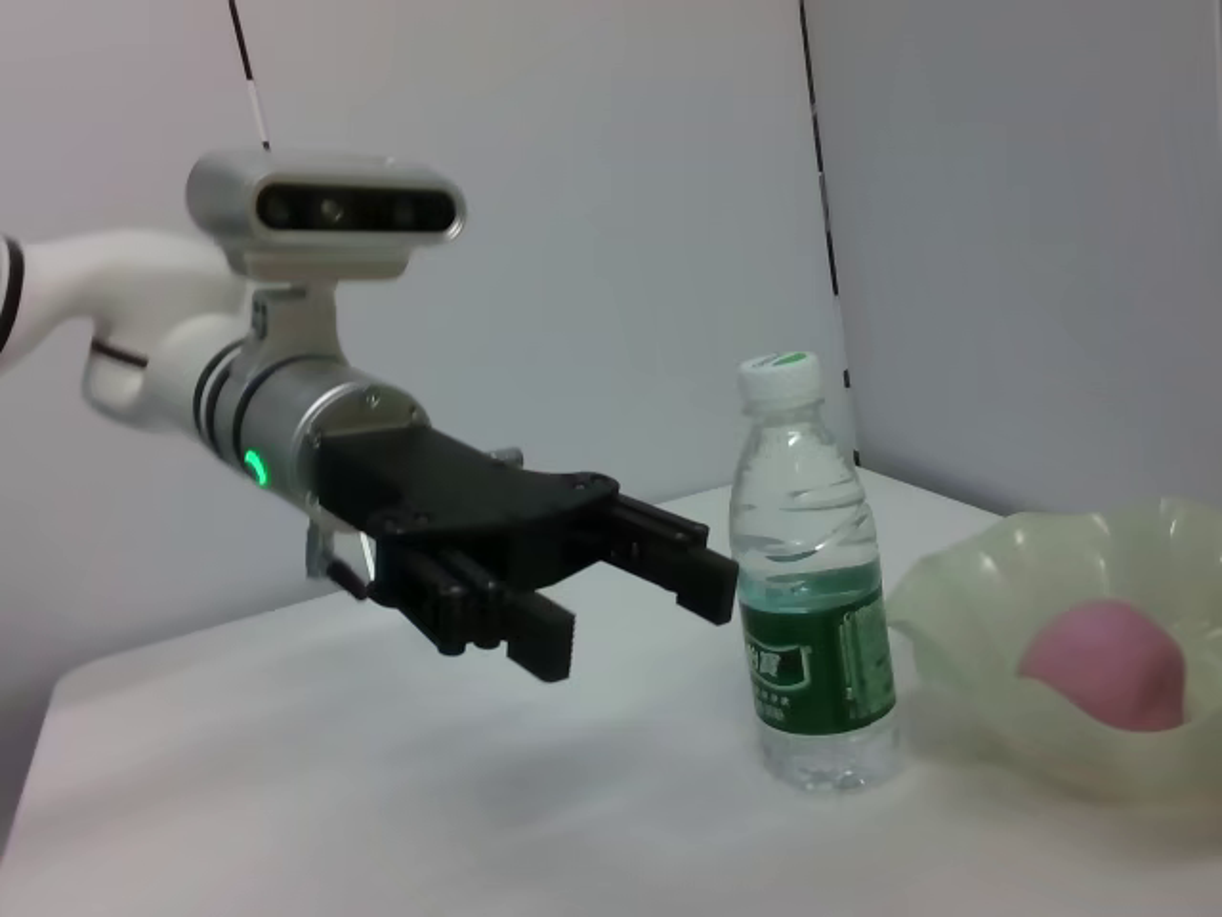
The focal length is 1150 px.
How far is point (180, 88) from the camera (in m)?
0.757
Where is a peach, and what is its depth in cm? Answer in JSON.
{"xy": [1108, 660], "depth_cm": 45.8}
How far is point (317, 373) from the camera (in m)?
0.409
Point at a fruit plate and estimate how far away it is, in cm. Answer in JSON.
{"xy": [993, 595], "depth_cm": 55.1}
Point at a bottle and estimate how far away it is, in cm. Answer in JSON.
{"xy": [812, 612], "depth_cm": 45.3}
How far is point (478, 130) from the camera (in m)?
0.820
